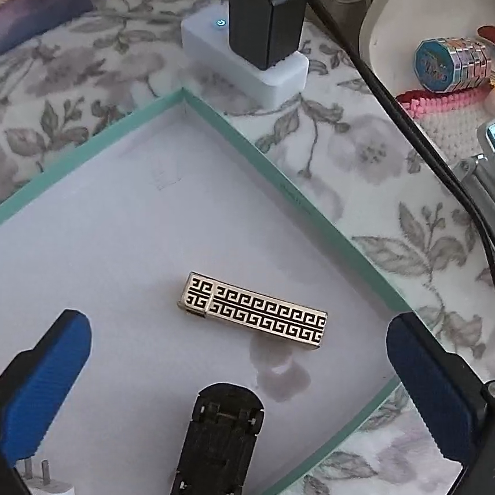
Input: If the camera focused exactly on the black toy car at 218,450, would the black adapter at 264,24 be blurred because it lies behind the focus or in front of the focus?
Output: behind the focus
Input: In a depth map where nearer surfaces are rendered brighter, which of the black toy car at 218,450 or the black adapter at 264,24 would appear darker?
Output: the black adapter
